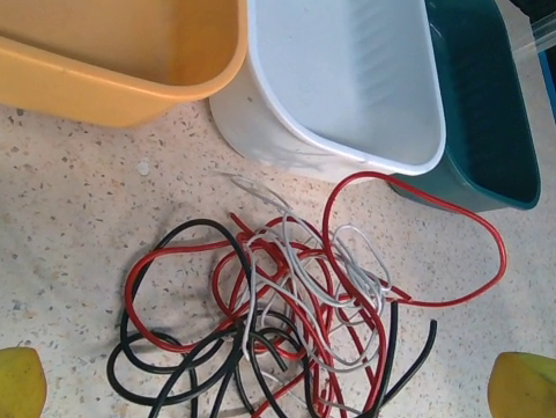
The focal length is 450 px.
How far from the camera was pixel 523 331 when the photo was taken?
45.6cm

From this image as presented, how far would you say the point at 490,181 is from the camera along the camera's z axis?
0.435 m

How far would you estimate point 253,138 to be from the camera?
25.1cm

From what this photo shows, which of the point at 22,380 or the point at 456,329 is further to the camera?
the point at 456,329

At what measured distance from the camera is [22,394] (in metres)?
0.085

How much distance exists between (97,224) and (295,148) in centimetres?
10.8

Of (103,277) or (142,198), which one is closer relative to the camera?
(103,277)

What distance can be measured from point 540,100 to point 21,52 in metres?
0.727

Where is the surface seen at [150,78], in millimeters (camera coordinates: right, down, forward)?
(-71, -73, 248)

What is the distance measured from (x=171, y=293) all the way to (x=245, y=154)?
0.094 meters

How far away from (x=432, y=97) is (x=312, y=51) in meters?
0.097

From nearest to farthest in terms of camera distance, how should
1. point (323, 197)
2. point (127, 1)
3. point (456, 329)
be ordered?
point (127, 1) → point (323, 197) → point (456, 329)

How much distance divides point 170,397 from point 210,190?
115 mm

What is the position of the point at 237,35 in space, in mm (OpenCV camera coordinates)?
(-19, -83, 215)

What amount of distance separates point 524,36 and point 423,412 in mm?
633

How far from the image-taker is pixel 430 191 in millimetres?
351

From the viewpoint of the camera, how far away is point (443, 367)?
1.173 feet

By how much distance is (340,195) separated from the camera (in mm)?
332

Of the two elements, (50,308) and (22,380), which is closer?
(22,380)

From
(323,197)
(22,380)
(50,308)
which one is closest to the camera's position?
(22,380)

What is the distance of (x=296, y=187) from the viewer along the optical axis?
12.08 inches

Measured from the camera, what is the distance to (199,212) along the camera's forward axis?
0.826 ft

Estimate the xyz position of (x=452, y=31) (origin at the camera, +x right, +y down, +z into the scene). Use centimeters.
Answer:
(18.7, -19.0, 48.8)
